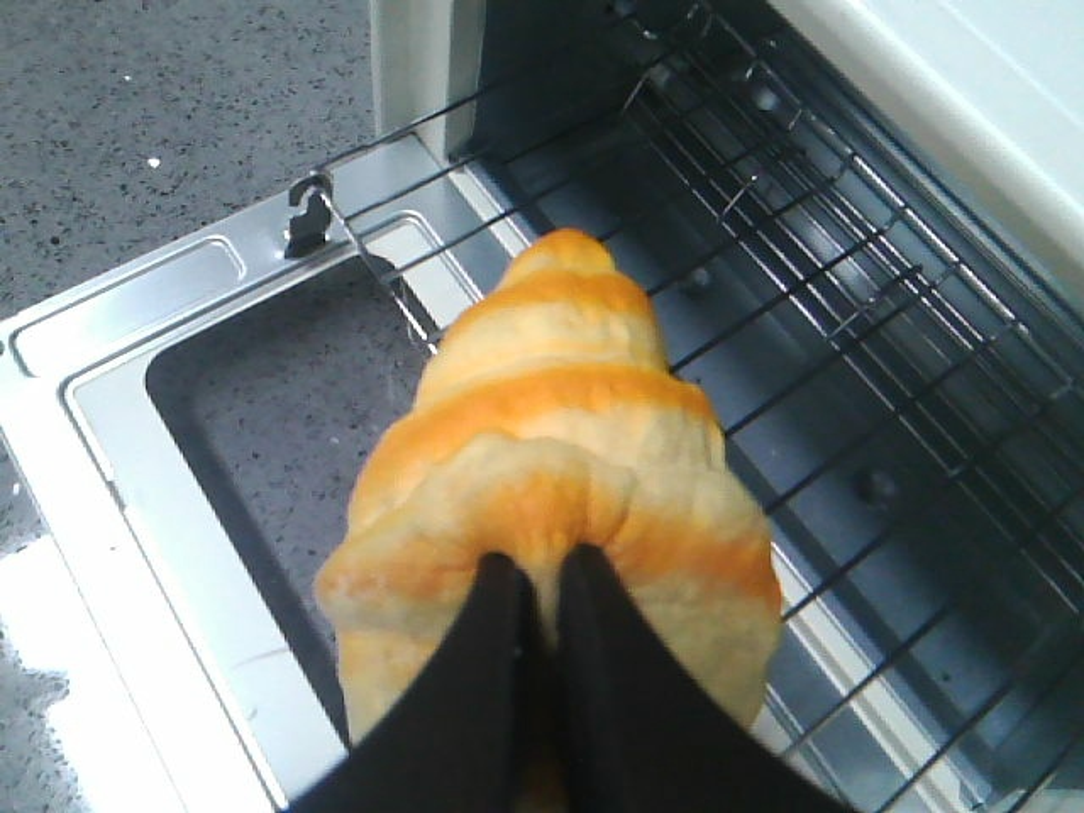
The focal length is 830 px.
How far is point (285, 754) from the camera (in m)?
0.218
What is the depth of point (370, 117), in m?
0.354
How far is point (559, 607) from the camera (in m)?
0.105
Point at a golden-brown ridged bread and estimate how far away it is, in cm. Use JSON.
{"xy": [551, 436], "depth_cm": 12.5}
